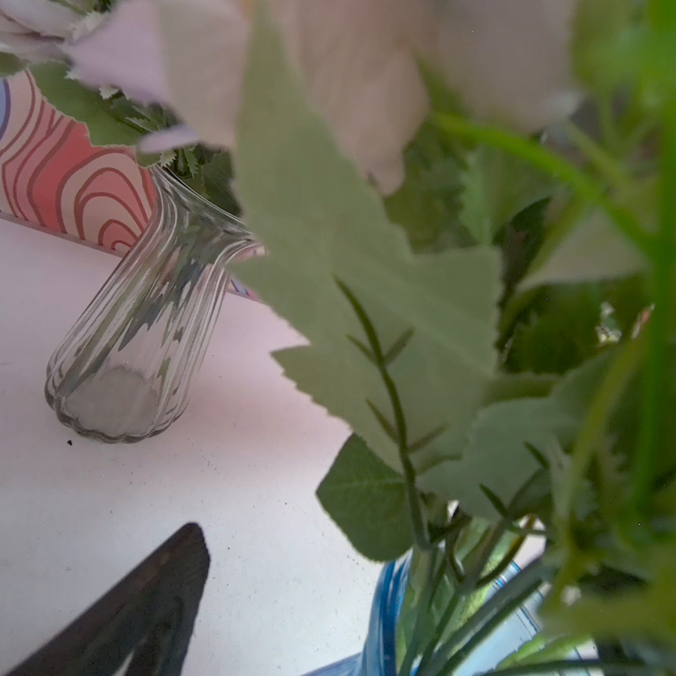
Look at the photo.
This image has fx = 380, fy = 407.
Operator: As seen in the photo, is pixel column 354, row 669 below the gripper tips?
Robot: Yes.
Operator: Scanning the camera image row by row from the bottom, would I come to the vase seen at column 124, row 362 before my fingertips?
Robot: No.
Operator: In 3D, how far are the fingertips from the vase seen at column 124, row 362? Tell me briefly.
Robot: Close to 272 mm.
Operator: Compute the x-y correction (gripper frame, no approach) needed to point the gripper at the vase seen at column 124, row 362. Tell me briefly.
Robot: Shift 196 mm to the left and 59 mm down.
